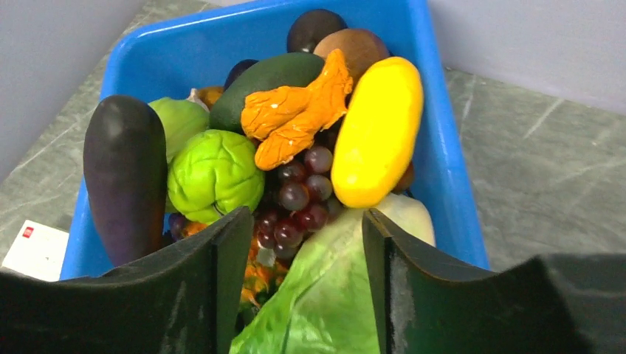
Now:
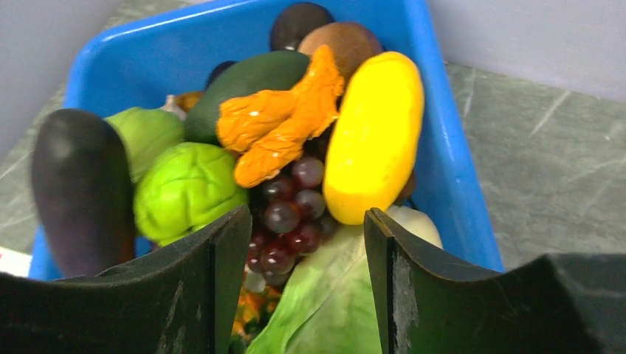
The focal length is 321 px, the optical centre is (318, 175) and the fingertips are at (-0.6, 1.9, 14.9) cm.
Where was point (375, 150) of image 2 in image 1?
[378, 142]
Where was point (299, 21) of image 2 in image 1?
[315, 26]
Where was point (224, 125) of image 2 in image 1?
[247, 114]
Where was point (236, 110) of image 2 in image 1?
[259, 103]
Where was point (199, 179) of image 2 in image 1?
[225, 160]
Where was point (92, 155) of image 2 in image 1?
[138, 135]
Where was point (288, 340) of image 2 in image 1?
[296, 299]
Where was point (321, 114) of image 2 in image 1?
[332, 109]
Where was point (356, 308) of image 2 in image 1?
[355, 274]
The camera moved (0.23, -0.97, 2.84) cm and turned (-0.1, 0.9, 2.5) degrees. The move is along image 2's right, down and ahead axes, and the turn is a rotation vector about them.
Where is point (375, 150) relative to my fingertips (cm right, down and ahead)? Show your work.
Match in image 1: (378, 142)
Lens distortion: small
Without the rotation = (378, 142) rotated by (0.1, -0.9, -2.5) degrees = (371, 139)
Parallax in y = 139 - 150 = -11 px
Pixels from centre = 139 - 175 = -36 px
Depth = (focal length × move down - pixels from centre × move ahead) / parallax = (321 × (-0.97) - (-36) × 2.84) / (-11) = (-311.37 - (-102.24)) / (-11) = -209.13 / (-11) = 19.0 cm
Right of the camera = (x - centre x) × depth / focal length = (375 - 318) × 19.0 / 321 = 3.4 cm
Down from the camera = (y - centre y) × depth / focal length = (150 - 175) × 19.0 / 321 = -1.5 cm
From the fingertips = (right, down, depth) - fingertips = (3.4, -1.5, 19.0) - (-0.6, 1.9, 14.9) = (4.0, -3.4, 4.1) cm
Would the fingertips close on that exact spot? no
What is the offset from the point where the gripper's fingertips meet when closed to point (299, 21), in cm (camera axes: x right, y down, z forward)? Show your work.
Match in image 1: (315, 26)
Lens distortion: small
Without the rotation = (315, 26) rotated by (0.1, -0.9, -2.5) degrees = (303, 26)
Parallax in y = 26 - 21 = 5 px, too small to triangulate
Depth by eye ≈ 25.6 cm
Right of the camera = (x - centre x) × depth / focal length = (299 - 318) × 25.6 / 321 = -1.5 cm
Down from the camera = (y - centre y) × depth / focal length = (21 - 175) × 25.6 / 321 = -12.3 cm
From the fingertips = (right, down, depth) - fingertips = (-1.5, -12.3, 25.6) - (-0.6, 1.9, 14.9) = (-0.9, -14.2, 10.7) cm
Would the fingertips close on that exact spot? no
